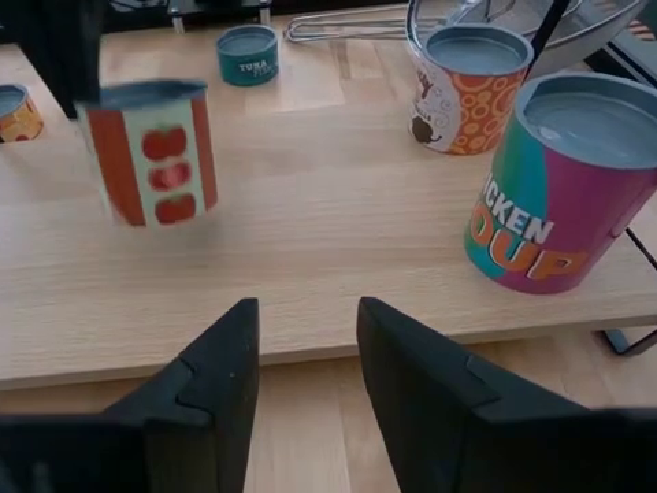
Is the list [the red-patterned can at (147, 122), the green-and-red labelled can at (600, 136)] already sorted by image x from smallest to largest, with x growing rightward?
Yes
If a pointer landed on the red-patterned can at (147, 122) when it was meant for the green-and-red labelled can at (600, 136), which direction would correct it, left or right?
Right
